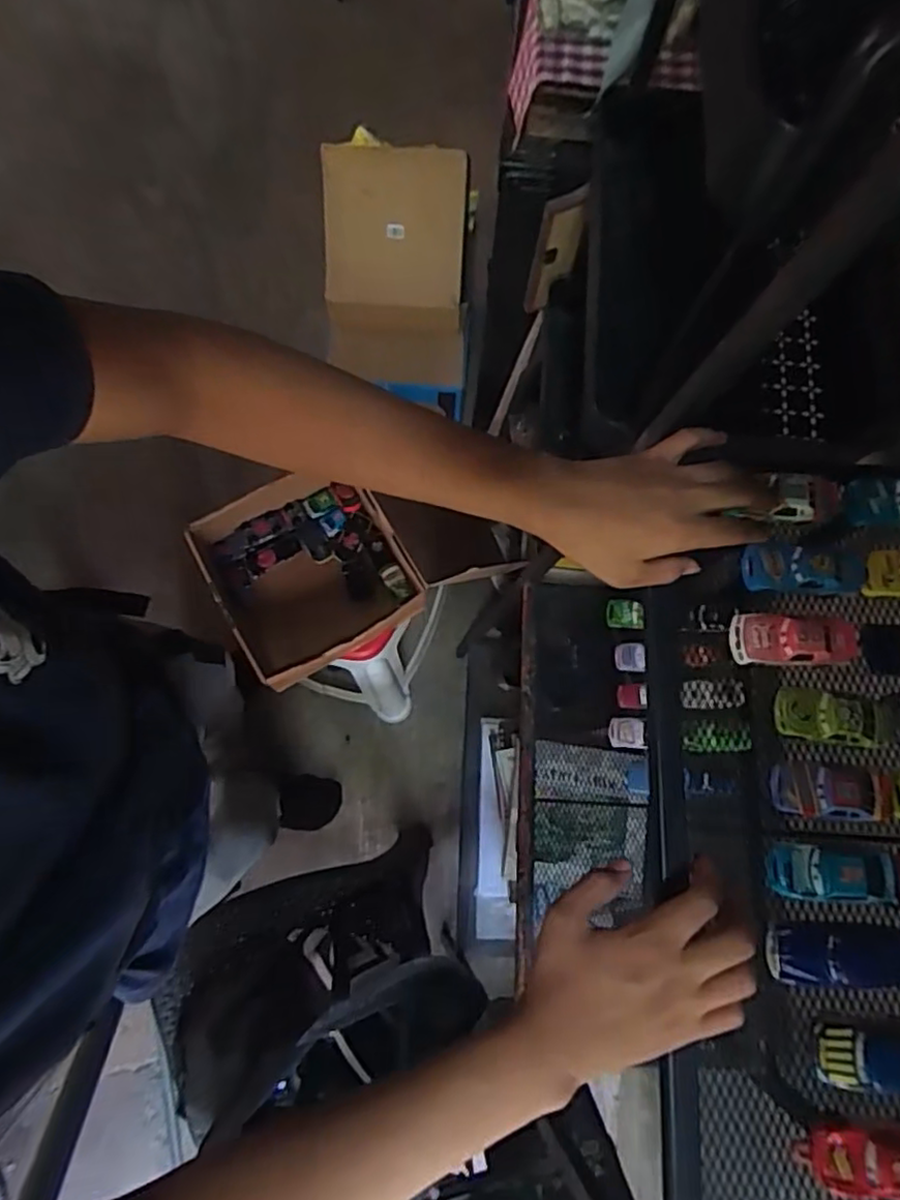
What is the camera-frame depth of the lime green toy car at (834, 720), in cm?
45.5
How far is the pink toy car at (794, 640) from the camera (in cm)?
46.9
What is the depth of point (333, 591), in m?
0.978
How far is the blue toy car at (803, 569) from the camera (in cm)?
48.1
